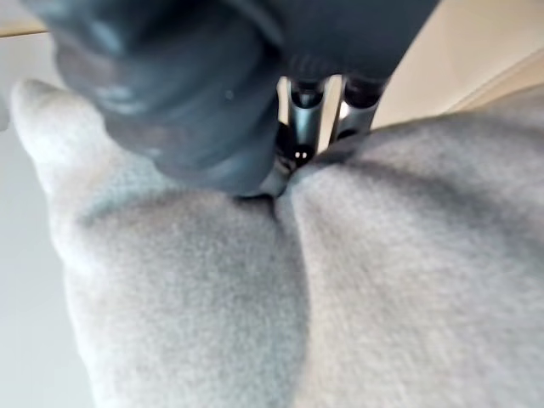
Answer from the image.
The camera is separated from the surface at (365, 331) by 7 cm.
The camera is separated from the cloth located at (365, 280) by 8 cm.
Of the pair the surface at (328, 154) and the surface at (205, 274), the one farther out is the surface at (328, 154).
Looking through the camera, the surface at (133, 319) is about 8 cm away.
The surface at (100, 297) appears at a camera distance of 8 cm.
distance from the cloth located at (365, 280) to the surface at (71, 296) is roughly 10 cm
